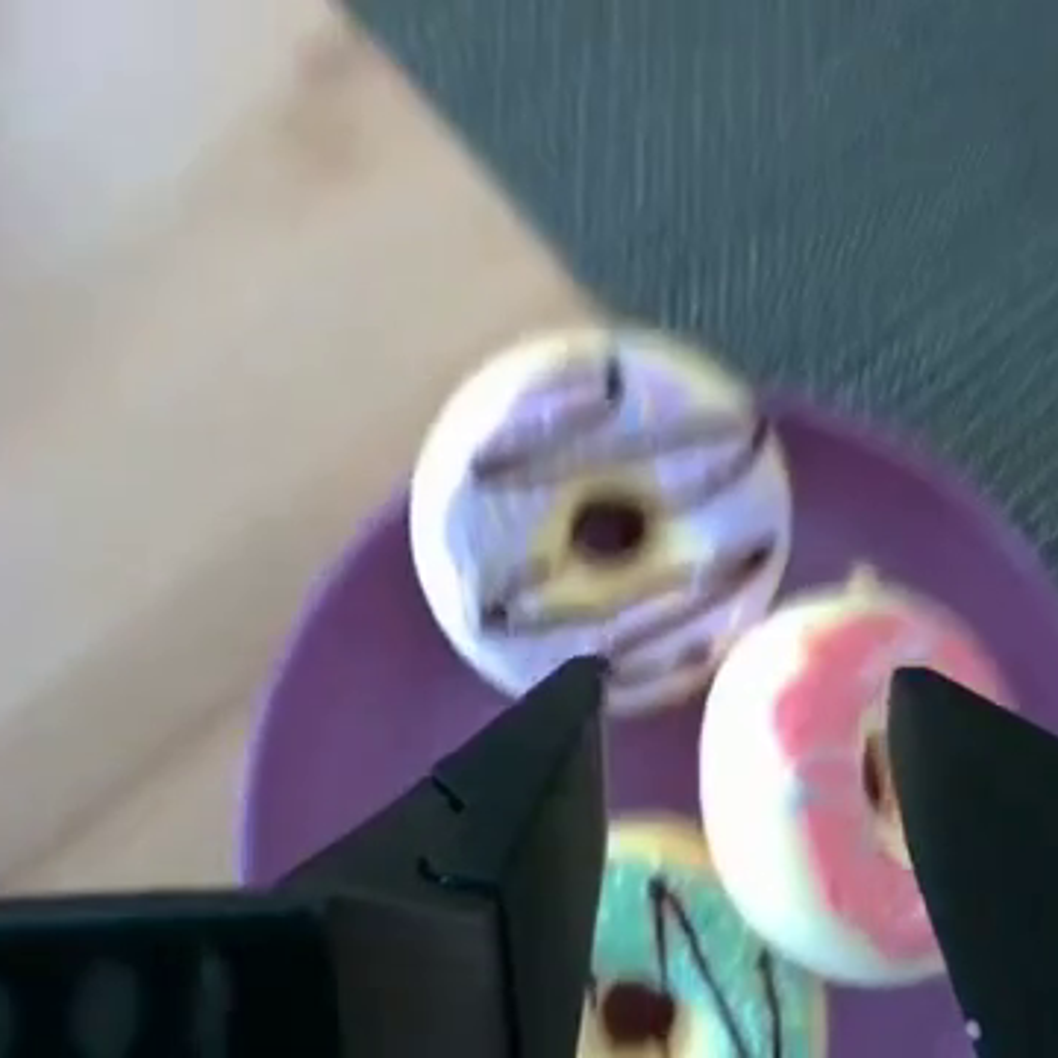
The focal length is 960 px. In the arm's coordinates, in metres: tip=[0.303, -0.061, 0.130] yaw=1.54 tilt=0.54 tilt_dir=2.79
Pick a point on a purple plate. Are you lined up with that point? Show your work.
Purple plate: pixel (348, 739)
Going straight down, the gripper lands at: (621, 697)
Error right in the image ≈ -0.063 m
Error up in the image ≈ -0.008 m
Image right, in the arm's axes = (cos(yaw), sin(yaw)) = (cos(1.54), sin(1.54)) = (0.031, 1.000)
Image up, in the arm's axes = (-sin(yaw), cos(yaw)) = (-1.000, 0.031)
Move = error right · image right + error up · image up = -0.063 · (0.031, 1.000) + (-0.008) · (-1.000, 0.031) = (0.006, -0.063) m
Goal = tip + move = (0.303, -0.061) + (0.006, -0.063) = (0.309, -0.124) m
Distance to move = √(0.006² + (-0.063)²) = 0.063 m
Lined up (within 0.02 m)? 0.063 ≥ 0.02, so no
